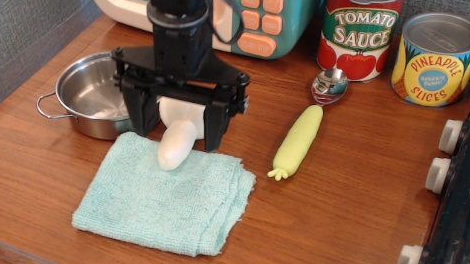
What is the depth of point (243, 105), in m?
0.429
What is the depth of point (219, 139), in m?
0.449
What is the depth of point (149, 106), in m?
0.466
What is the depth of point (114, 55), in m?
0.435
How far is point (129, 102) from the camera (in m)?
0.449
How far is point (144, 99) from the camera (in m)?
0.452
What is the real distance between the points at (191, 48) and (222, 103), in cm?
4.5
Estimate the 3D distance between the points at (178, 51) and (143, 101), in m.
0.060
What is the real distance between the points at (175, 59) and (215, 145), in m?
0.074
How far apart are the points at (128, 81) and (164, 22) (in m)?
0.069
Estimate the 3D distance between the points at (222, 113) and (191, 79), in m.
0.032
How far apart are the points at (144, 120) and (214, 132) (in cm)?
5.8
